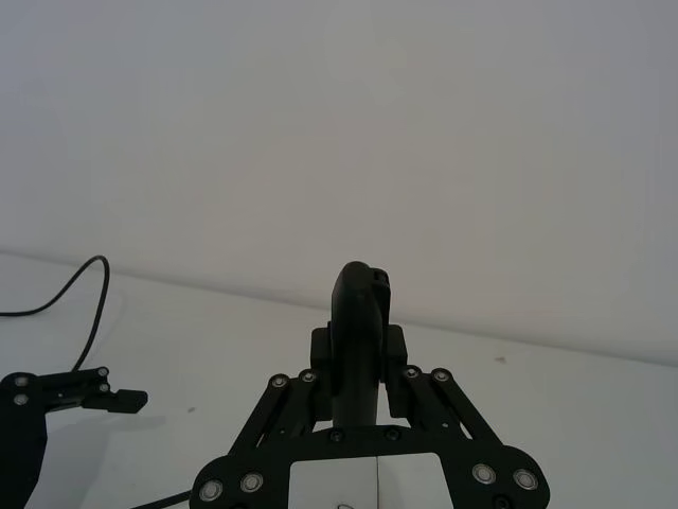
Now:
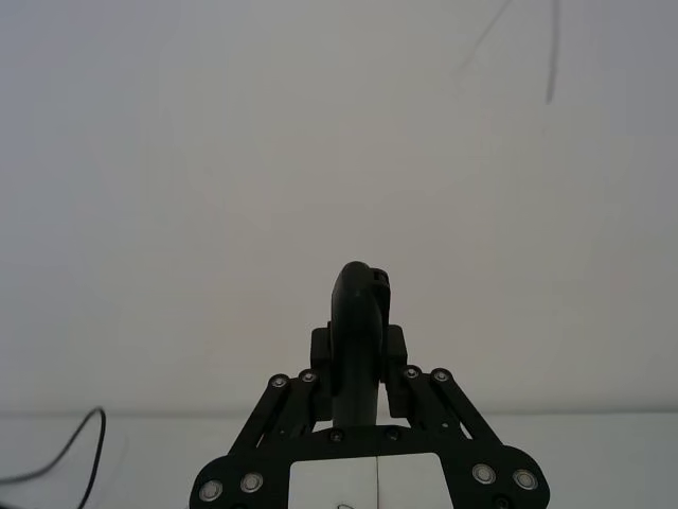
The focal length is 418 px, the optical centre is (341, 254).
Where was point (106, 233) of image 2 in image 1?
[137, 53]
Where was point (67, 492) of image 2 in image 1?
[65, 336]
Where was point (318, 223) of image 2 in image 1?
[401, 90]
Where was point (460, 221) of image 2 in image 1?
[573, 121]
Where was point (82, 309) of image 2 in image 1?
[94, 143]
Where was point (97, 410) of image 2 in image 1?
[99, 258]
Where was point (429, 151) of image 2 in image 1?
[566, 22]
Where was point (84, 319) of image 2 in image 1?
[95, 157]
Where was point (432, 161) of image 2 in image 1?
[565, 38]
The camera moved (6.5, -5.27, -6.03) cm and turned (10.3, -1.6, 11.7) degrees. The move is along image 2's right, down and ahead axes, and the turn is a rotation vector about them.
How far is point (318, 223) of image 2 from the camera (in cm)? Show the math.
Same point in image 1: (401, 90)
Lens distortion: small
Corrected for the turn = (401, 90) rotated by (-10.3, 1.6, -11.7) degrees = (384, 162)
Parallax in x = 384 - 318 = 66 px
Pixels from centre = 384 - 341 = 43 px
Depth = (focal length · move right - pixels from centre · move ahead) / parallax = (418 · 6.5 - 43 · (-6.03)) / 66 = (2717 - (-259.29)) / 66 = 2976.29 / 66 = 45.1 cm
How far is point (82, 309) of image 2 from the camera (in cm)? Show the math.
Same point in image 1: (94, 143)
Lens distortion: small
Corrected for the turn = (94, 143) rotated by (-10.3, 1.6, -11.7) degrees = (105, 270)
Parallax in y = 270 - 309 = -39 px
Pixels from centre = 270 - 254 = 16 px
Depth = (focal length · move down - pixels from centre · move ahead) / parallax = (418 · (-5.27) - 16 · (-6.03)) / (-39) = (-2202.86 - (-96.48)) / (-39) = -2106.38 / (-39) = 54.0 cm
